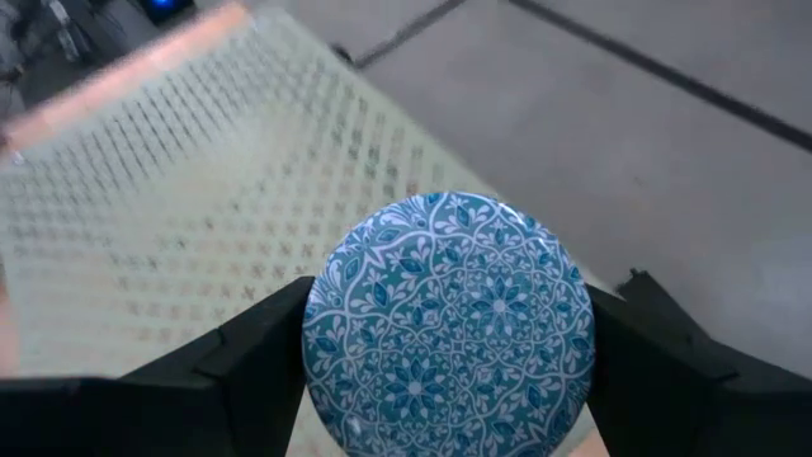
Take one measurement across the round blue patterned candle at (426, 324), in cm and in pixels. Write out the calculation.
True size ≈ 5.9 cm
Endpoints: (303, 324), (593, 324)
Size in pixels = 593 - 303 = 290 px
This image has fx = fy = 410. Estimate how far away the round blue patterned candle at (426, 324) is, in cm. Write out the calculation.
Depth = focal length · true size / size in pixels = 410 · 5.9 / 290 = 8.3 cm
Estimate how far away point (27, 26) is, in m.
1.807
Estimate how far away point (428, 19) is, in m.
1.801
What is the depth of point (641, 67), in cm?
148.0
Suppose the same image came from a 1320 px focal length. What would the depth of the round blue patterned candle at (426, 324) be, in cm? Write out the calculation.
Depth = focal length · true size / size in pixels = 1320 · 5.9 / 290 = 26.9 cm
